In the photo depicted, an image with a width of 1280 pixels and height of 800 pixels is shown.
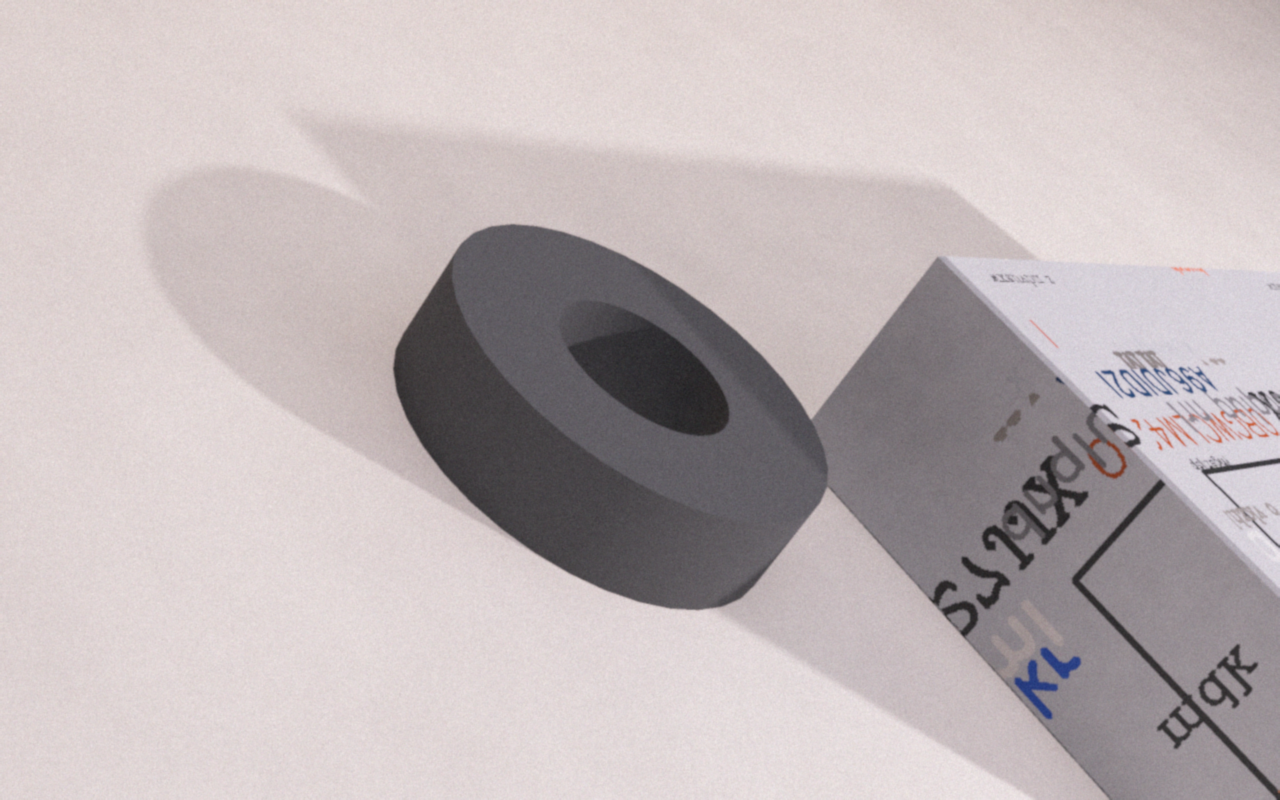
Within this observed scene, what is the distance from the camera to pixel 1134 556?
341 millimetres

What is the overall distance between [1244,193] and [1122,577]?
17.92 inches

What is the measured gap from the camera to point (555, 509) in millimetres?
302

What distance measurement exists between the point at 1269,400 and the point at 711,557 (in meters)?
0.148

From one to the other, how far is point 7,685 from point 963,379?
186mm

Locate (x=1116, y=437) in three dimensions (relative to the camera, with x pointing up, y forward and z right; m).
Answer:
(-0.006, 0.342, 0.079)

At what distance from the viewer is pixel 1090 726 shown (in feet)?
1.136

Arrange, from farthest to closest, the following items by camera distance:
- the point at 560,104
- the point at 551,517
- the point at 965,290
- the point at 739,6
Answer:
the point at 739,6 → the point at 560,104 → the point at 965,290 → the point at 551,517

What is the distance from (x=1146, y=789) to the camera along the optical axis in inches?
13.41

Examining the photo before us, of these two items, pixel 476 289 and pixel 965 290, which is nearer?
pixel 476 289

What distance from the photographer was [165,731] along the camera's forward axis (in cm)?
23.4

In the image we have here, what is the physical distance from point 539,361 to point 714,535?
0.122ft

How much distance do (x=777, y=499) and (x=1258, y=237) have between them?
451 millimetres

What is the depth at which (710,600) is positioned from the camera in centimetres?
31.9

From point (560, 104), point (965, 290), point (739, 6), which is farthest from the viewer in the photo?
point (739, 6)

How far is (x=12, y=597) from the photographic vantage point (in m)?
0.237

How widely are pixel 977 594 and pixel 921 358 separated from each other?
4.2 centimetres

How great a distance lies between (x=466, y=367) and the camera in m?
0.306

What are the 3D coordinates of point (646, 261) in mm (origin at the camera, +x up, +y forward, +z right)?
(28, 411, 1)

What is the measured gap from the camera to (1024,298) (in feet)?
1.205

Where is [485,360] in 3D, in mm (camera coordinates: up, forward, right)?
(6, 303, -23)

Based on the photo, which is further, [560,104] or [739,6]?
[739,6]
